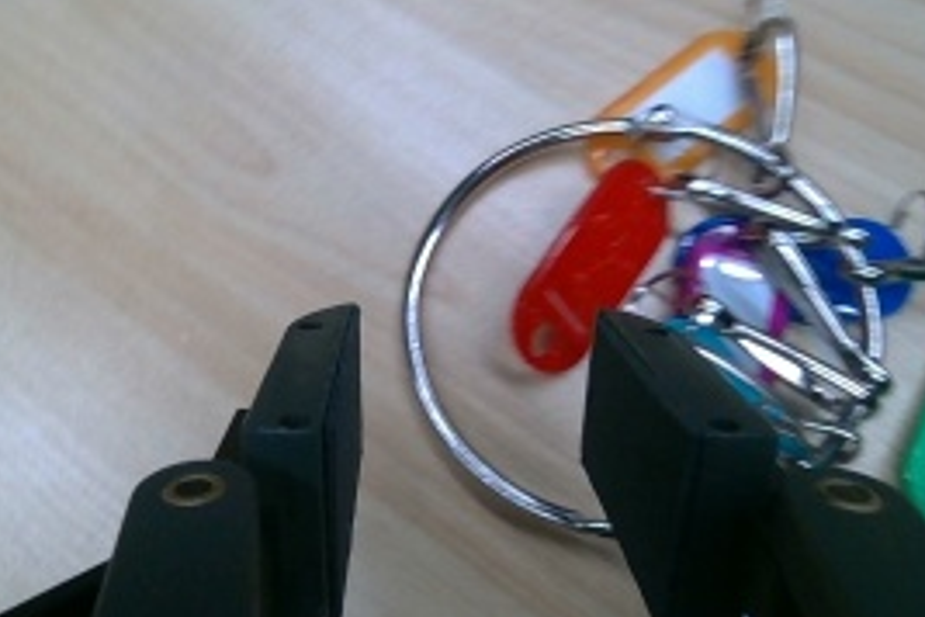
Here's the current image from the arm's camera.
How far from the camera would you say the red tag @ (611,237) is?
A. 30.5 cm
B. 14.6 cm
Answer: B
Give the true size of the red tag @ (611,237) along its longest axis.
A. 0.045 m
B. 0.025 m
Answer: A
